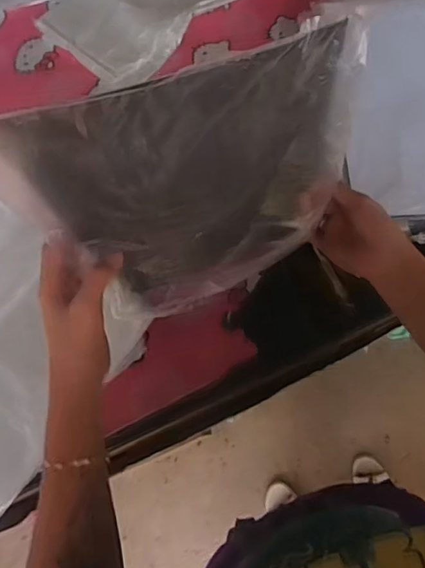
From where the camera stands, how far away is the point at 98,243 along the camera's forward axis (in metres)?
0.517

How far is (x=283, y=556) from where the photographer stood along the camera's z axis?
42.4 cm

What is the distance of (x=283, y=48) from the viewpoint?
0.322 meters

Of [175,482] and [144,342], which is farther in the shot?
[175,482]

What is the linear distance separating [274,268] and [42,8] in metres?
0.680

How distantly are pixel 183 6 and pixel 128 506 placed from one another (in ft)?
4.027

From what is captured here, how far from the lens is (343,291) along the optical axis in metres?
0.653

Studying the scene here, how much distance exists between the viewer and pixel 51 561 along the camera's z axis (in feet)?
1.453

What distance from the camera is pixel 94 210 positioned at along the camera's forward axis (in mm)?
457

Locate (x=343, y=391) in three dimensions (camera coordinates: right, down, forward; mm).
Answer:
(378, 296, 1506)

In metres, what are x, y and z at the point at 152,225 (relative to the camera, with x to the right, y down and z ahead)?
(-0.059, -0.063, 0.527)

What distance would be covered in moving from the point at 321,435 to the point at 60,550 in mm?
1161

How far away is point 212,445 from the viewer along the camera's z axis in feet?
4.997

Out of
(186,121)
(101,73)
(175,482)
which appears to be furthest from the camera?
(175,482)

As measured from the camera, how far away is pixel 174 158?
410mm

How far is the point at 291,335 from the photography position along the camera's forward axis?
2.120 feet

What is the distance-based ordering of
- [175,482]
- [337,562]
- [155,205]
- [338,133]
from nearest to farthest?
[337,562] → [338,133] → [155,205] → [175,482]

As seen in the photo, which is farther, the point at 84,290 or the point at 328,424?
the point at 328,424

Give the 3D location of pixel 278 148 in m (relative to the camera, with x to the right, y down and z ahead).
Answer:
(0.061, -0.124, 0.451)

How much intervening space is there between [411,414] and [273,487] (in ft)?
1.388

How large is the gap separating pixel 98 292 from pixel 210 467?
1.152 meters

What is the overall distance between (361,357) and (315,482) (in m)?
0.352

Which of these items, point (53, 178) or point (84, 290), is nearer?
point (53, 178)
